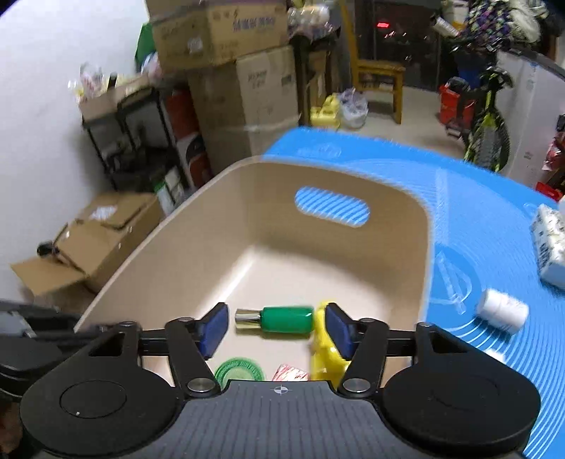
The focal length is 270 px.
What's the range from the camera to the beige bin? Approx. 314 millimetres
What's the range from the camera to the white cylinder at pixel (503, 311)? Approx. 203 millimetres
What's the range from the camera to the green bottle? Approx. 245 millimetres
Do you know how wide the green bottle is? Approx. 25 millimetres
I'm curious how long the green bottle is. Approx. 77 millimetres
